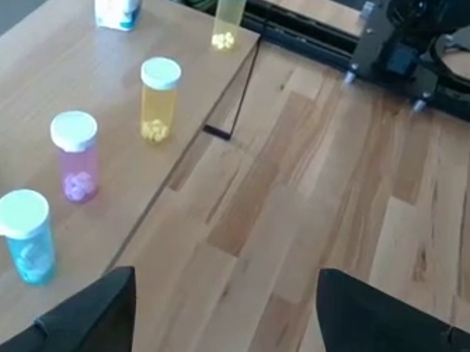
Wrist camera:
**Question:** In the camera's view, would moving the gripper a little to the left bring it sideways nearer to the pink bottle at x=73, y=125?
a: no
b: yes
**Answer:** b

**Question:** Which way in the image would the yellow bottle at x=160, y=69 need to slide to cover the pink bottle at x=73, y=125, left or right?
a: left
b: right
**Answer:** a

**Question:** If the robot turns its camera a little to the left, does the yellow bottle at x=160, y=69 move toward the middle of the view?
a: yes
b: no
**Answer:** a

